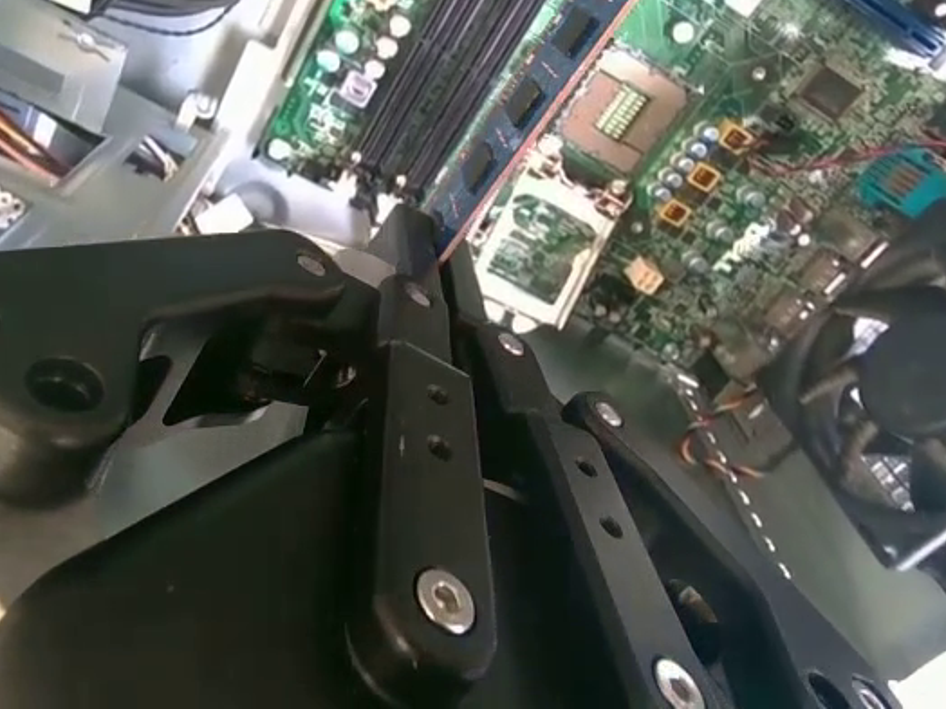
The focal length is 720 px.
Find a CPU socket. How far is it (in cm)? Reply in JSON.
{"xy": [612, 114], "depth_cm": 28.0}
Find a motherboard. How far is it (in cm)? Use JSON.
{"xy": [775, 80], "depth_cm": 27.3}
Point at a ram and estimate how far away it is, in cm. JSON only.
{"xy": [578, 42], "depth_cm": 13.6}
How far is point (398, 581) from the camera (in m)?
0.06
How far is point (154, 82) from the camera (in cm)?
28.7
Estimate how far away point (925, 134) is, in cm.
28.1
